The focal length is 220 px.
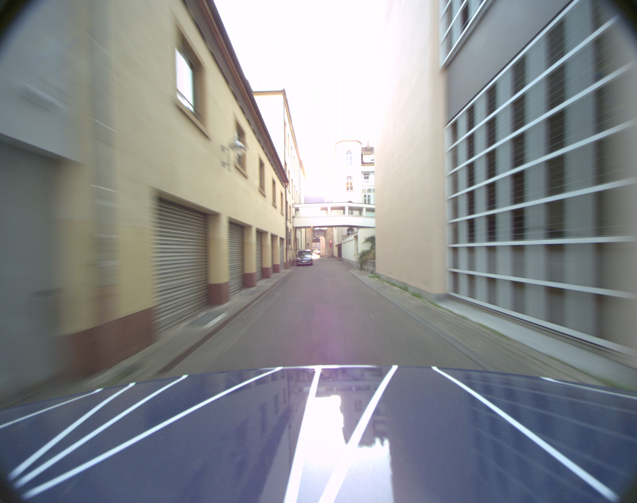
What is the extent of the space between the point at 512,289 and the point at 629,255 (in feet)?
5.83

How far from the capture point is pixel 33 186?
8.44ft

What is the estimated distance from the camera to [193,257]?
6.69 meters

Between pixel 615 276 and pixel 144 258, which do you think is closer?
pixel 615 276

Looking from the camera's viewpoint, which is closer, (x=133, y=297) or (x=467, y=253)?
(x=133, y=297)

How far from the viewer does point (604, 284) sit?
2605 mm

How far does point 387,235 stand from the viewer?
9.50m

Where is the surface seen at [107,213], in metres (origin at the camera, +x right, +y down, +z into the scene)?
(-3.09, -0.58, 3.24)

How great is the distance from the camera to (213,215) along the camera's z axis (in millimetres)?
6478

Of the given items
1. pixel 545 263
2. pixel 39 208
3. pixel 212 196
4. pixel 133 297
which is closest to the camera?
pixel 39 208

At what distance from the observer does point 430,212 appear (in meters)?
5.77

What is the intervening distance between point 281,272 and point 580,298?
16.5 m

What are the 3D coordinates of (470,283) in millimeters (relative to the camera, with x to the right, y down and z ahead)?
(3304, 652, 4922)

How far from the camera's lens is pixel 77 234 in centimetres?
283

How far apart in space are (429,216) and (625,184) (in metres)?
3.77

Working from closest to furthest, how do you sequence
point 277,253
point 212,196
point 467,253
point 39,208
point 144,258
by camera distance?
1. point 39,208
2. point 144,258
3. point 467,253
4. point 212,196
5. point 277,253

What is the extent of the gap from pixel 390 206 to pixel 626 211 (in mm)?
7228

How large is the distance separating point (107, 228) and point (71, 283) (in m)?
0.88

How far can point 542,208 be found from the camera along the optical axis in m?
3.25

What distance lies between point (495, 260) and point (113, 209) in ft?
21.1

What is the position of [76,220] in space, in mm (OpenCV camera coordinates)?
(-3073, -424, 2830)

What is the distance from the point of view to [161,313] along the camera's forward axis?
4894 millimetres

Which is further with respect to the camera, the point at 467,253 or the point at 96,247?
the point at 467,253
